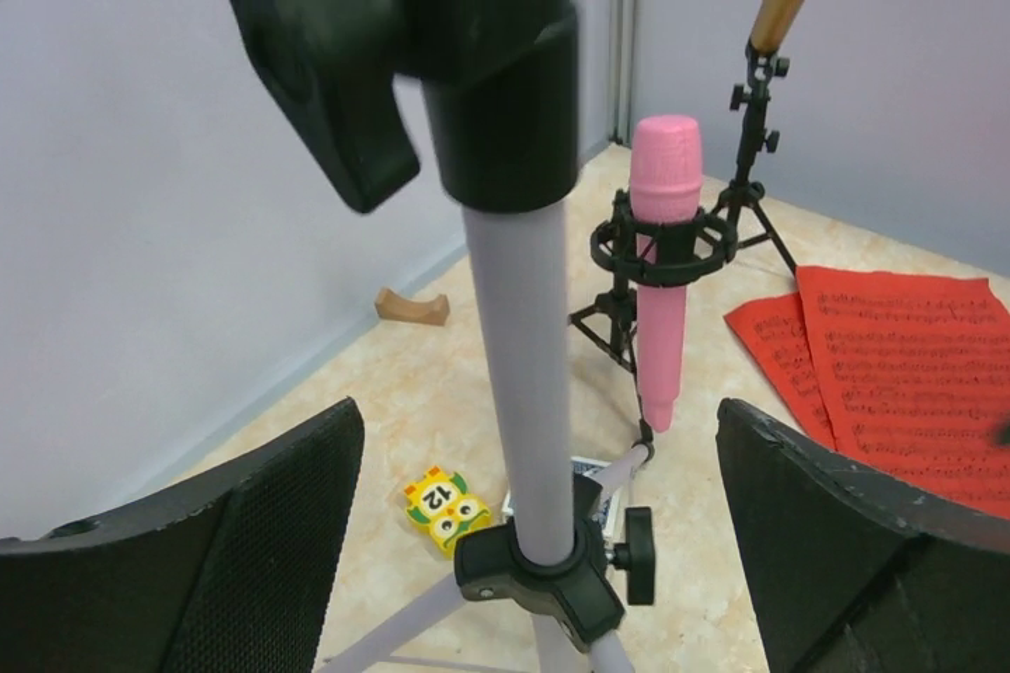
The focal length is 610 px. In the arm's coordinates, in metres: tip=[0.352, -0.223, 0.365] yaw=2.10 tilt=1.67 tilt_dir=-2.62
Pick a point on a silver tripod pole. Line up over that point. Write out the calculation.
Silver tripod pole: pixel (522, 351)
Going straight down, the gripper lands at: (540, 415)
Gap right in the picture ≈ -0.001 m
Gap up in the picture ≈ -0.004 m
Picture right, in the arm's axes = (cos(yaw), sin(yaw)) = (cos(2.10), sin(2.10)) = (-0.505, 0.863)
Picture up, in the arm's axes = (-sin(yaw), cos(yaw)) = (-0.863, -0.505)
Move = gap right * picture right + gap up * picture up = -0.001 * (-0.505, 0.863) + (-0.004) * (-0.863, -0.505) = (0.004, 0.001) m
Goal = tip + move = (0.352, -0.223) + (0.004, 0.001) = (0.356, -0.222) m
Length of the move = sqrt(0.004^2 + 0.001^2) = 0.004 m
Lined up to begin with (within 0.02 m)? 0.004 < 0.02, so yes
